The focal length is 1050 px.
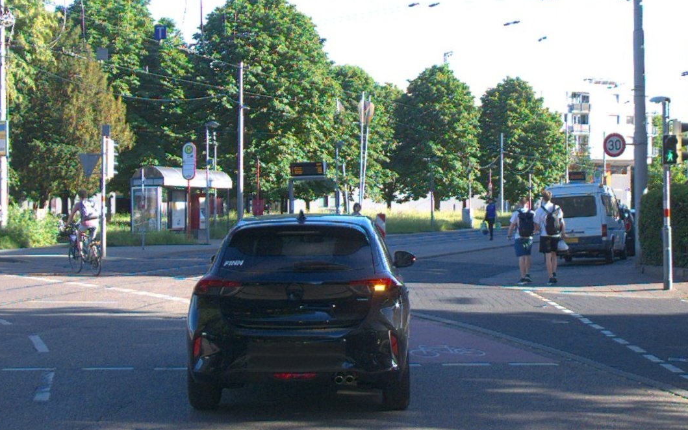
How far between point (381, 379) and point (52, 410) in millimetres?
2509

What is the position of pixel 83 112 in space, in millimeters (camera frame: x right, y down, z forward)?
(-11500, -4297, 46656)

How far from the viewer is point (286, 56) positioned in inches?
2393

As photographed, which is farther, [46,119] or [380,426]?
[46,119]

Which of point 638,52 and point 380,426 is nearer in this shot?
point 380,426

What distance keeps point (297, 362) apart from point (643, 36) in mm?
21068

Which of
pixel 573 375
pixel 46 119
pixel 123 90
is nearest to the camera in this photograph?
pixel 573 375

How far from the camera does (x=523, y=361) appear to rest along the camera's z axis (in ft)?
34.2

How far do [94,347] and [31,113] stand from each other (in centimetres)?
3775

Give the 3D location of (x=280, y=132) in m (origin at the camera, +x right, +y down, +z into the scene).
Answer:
(-3.62, -4.48, 60.13)

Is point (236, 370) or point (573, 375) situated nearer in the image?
point (236, 370)

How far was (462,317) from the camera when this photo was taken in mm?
14286

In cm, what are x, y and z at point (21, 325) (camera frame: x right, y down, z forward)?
(-411, 133, 1351)

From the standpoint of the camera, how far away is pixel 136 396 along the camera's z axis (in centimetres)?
861

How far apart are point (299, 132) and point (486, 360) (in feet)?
171

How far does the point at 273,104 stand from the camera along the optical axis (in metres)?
57.8

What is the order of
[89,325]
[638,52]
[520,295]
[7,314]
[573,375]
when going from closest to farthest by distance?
1. [573,375]
2. [89,325]
3. [7,314]
4. [520,295]
5. [638,52]

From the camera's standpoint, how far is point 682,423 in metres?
7.43

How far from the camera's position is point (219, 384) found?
24.3ft

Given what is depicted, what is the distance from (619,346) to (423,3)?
1347 centimetres

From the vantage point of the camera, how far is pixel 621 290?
2006 centimetres

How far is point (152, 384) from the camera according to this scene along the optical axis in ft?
29.8

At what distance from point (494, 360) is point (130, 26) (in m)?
51.0
